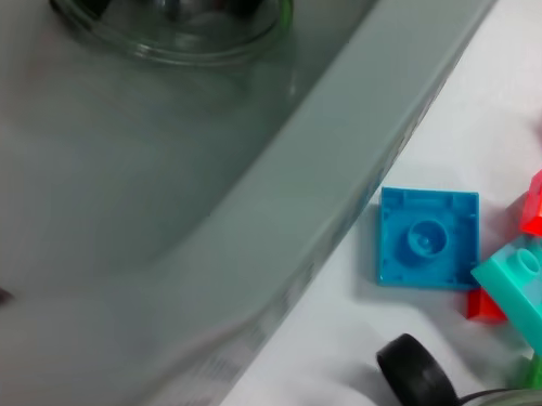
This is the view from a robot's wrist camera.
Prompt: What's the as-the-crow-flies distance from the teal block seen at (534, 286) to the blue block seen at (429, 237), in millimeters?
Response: 35 mm

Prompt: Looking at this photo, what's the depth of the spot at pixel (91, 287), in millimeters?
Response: 219 mm

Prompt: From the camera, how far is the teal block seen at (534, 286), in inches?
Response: 7.8 in

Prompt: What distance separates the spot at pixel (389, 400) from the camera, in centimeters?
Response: 21.1 cm

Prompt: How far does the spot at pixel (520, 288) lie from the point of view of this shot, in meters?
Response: 0.194 m

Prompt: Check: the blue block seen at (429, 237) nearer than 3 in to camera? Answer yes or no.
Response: No

